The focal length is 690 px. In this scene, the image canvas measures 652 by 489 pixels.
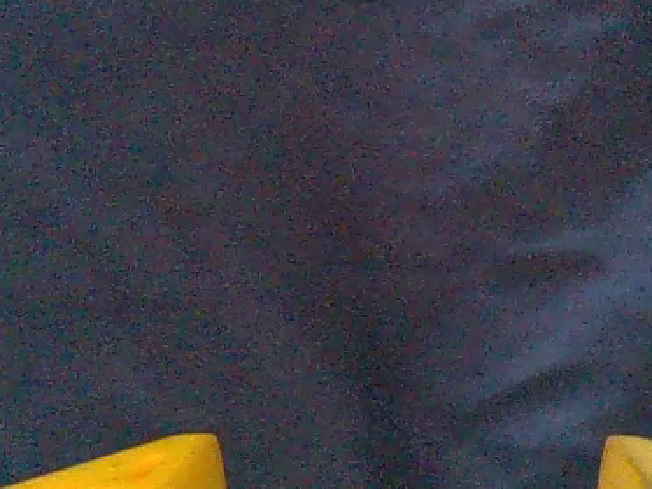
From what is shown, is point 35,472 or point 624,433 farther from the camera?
point 35,472

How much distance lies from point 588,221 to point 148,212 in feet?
0.358

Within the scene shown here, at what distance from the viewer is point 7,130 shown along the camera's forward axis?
18.6cm

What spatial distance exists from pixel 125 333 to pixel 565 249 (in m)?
0.114

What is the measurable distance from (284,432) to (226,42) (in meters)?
0.097

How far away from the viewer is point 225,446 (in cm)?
18.1

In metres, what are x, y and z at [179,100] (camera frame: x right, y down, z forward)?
(-0.036, -0.036, 0.175)

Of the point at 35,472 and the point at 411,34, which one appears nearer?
the point at 411,34

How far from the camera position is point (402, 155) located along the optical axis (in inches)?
6.47

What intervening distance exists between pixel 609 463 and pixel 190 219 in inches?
4.74

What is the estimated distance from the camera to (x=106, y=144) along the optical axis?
0.594 feet

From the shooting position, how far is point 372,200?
0.167m

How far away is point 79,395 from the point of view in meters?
0.191

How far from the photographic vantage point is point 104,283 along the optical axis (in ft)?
0.610

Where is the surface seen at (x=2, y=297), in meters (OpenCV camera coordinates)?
(-0.085, 0.014, 0.192)

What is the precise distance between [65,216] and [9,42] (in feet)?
0.152

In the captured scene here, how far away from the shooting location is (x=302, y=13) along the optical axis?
0.165 meters

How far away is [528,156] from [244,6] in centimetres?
7.8

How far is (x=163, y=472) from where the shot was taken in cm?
8.1

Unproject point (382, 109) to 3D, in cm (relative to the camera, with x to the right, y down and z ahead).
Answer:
(1.4, -3.2, 16.4)
